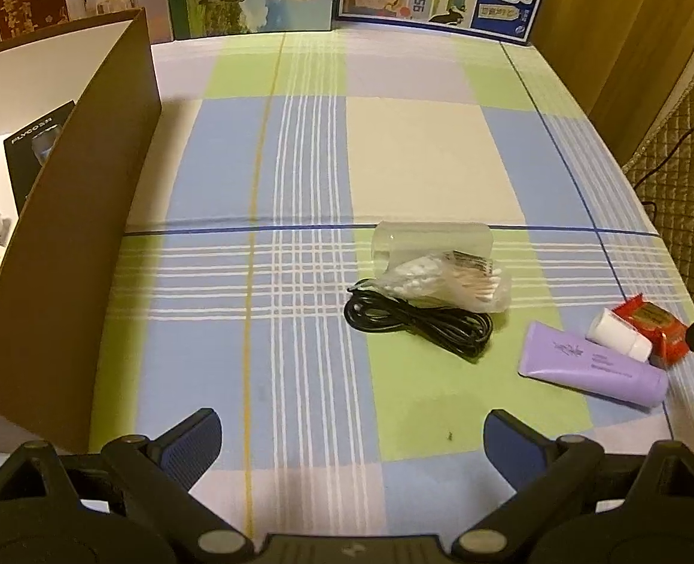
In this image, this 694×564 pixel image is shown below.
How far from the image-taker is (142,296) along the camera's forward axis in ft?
0.925

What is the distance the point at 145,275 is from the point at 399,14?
0.467 m

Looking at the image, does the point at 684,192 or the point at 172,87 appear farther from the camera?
the point at 684,192

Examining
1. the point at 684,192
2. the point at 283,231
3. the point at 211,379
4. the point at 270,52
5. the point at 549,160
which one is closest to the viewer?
the point at 211,379

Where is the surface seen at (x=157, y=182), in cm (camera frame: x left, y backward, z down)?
(15.7, -33.9, -8.3)

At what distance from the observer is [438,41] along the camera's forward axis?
51.3cm

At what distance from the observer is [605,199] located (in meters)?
0.378

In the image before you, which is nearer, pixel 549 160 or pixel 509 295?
pixel 509 295

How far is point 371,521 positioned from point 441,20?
0.585m

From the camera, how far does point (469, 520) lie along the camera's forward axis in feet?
0.711

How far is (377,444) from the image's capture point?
241 millimetres

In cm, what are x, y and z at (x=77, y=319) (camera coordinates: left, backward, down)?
(15.7, -22.5, 2.0)

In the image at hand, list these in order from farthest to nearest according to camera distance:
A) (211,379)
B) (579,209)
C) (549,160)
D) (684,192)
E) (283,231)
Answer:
(684,192) > (549,160) > (579,209) > (283,231) > (211,379)

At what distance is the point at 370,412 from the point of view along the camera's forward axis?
0.252 metres

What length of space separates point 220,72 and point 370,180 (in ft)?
0.743

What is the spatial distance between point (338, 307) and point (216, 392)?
9.5 centimetres

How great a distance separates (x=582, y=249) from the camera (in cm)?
33.9

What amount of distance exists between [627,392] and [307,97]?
0.380 m

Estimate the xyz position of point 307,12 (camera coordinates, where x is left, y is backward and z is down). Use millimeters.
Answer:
(49, -475, -331)

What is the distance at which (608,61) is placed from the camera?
668mm

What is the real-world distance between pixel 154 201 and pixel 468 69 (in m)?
0.382

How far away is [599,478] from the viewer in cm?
7.4
